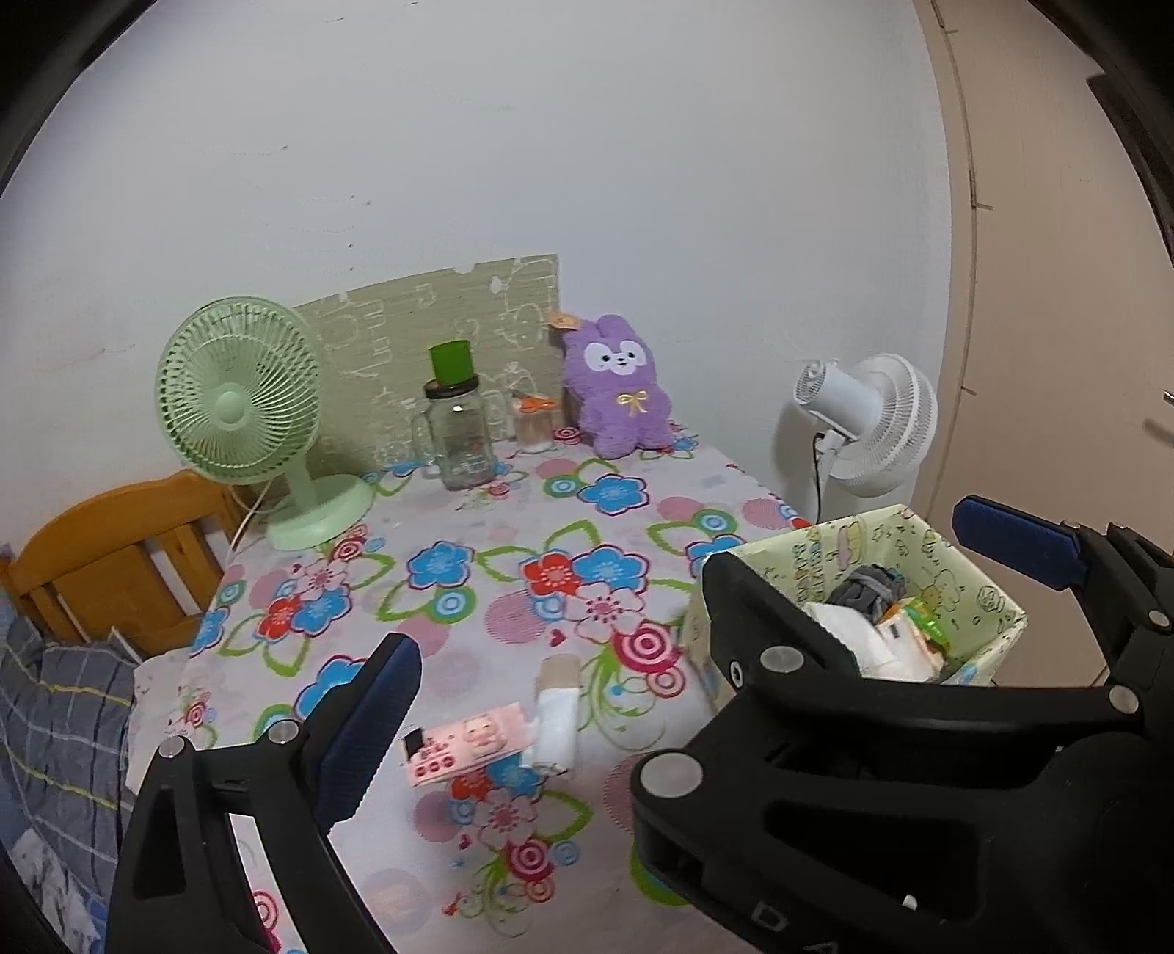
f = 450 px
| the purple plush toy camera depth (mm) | 604 |
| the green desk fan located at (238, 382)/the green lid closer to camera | green desk fan |
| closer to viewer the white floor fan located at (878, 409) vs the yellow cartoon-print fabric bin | yellow cartoon-print fabric bin |
